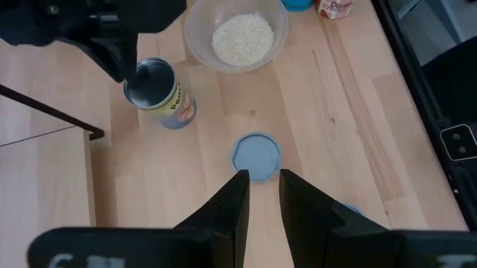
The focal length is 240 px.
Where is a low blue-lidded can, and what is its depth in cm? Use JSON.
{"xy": [156, 93], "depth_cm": 29.6}
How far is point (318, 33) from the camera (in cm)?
40.0
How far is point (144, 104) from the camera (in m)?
0.295
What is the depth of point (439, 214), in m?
0.319
